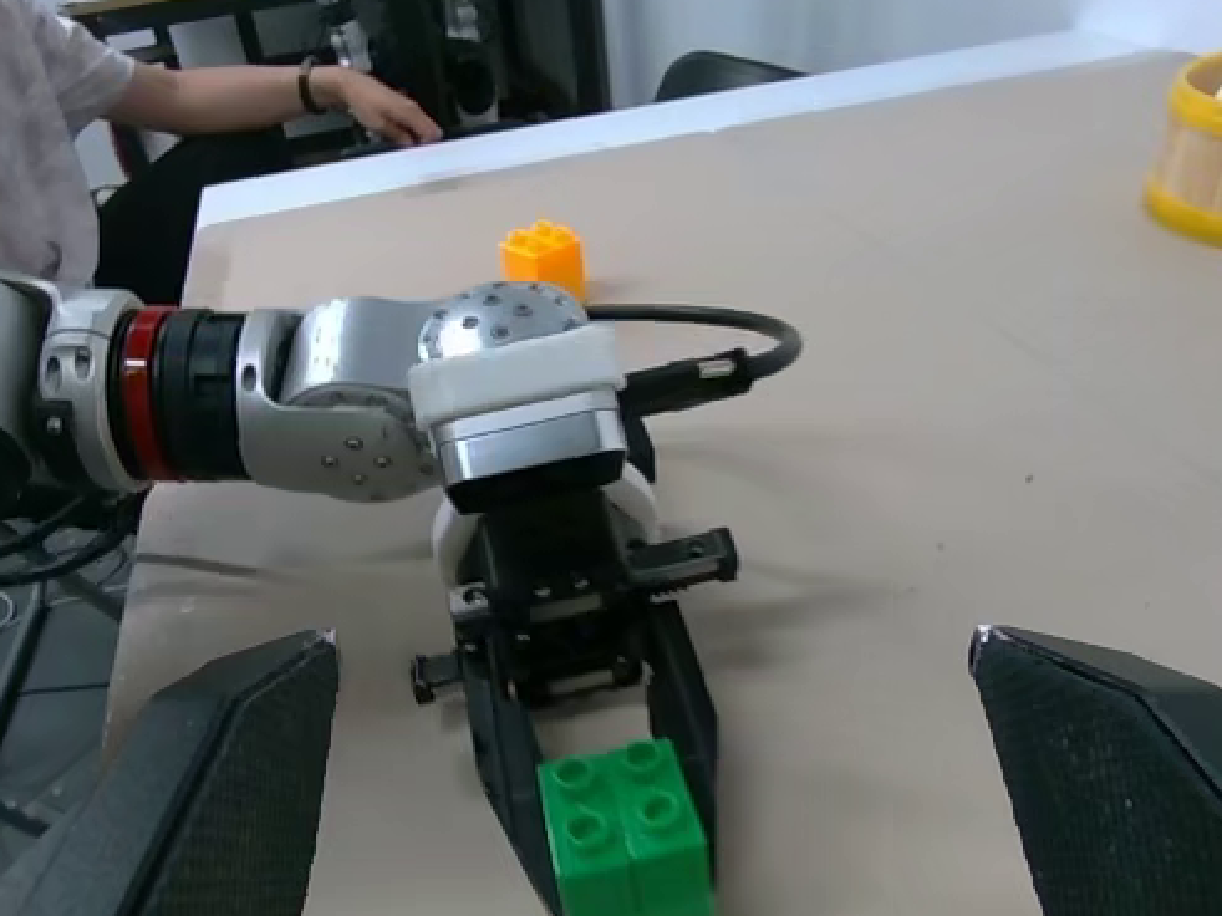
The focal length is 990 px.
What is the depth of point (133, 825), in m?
0.07
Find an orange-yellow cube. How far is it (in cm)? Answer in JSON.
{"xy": [543, 250], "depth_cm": 50.1}
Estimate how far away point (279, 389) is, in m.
0.31
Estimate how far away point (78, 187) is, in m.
0.99
